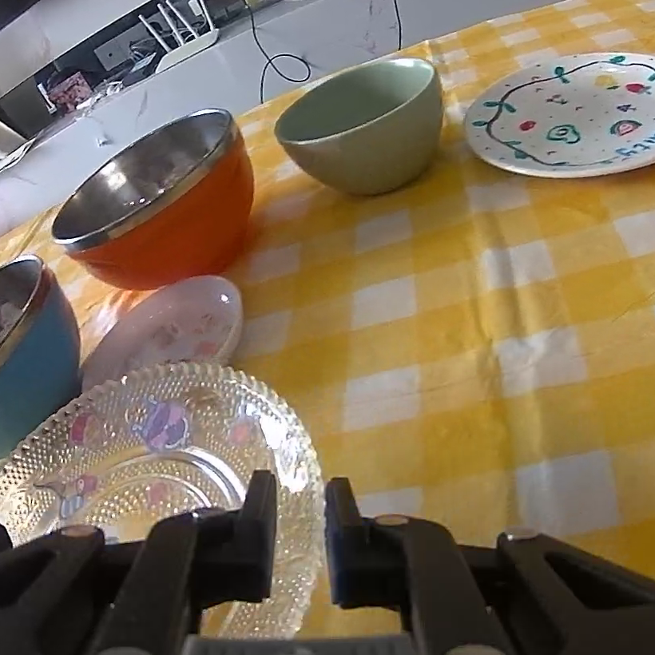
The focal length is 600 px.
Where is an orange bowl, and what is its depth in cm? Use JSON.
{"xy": [161, 215], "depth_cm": 27.3}
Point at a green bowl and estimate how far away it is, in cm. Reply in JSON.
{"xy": [361, 132], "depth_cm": 26.4}
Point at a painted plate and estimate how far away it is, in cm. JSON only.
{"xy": [592, 114], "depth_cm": 27.0}
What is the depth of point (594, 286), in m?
0.20
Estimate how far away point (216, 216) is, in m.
0.29
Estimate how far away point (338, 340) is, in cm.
24.8
